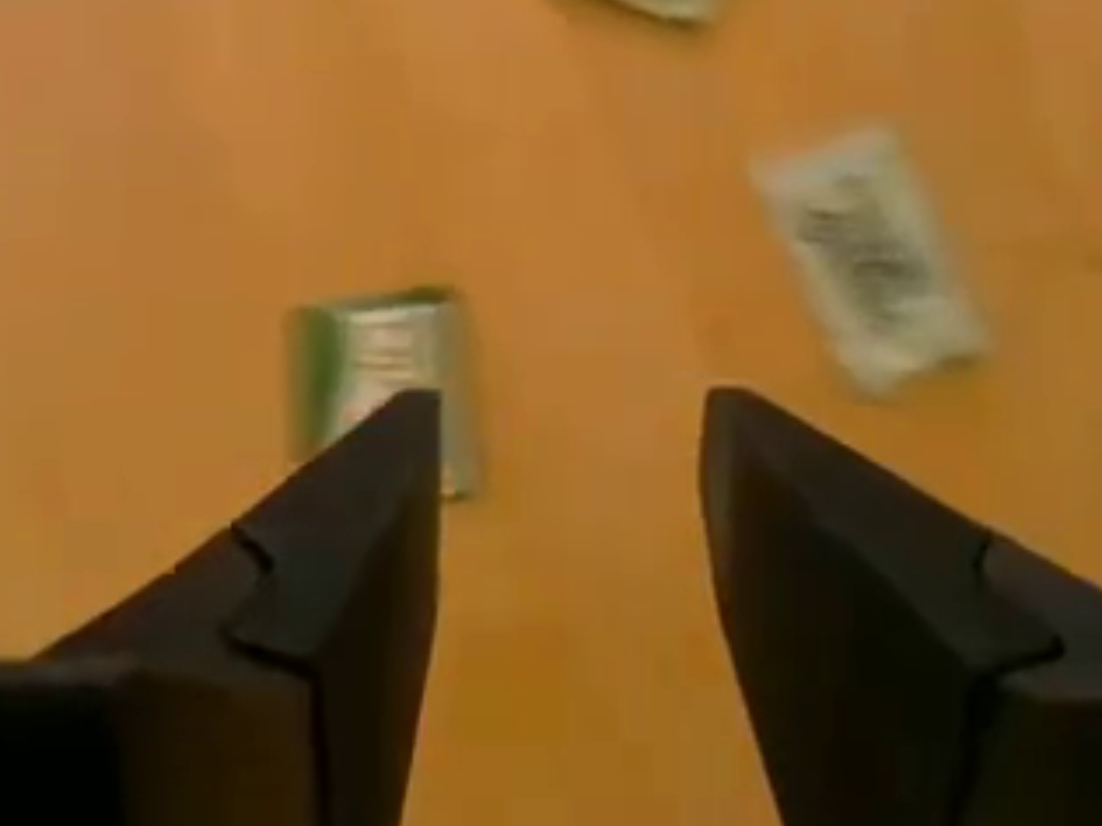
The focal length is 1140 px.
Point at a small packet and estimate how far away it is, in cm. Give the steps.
Pixel: (848, 201)
Edges: (822, 149), (923, 373)
Size in pixels = √((923 - 822)² + (373 - 149)²) = 246 px
Real size ≈ 5.7 cm
Distance from the camera = focal length · real size / size in pixels = 1140 · 5.7 / 246 = 26.4 cm
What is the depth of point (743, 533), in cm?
10.3
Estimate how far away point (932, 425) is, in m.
0.249
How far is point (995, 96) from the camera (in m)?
0.269
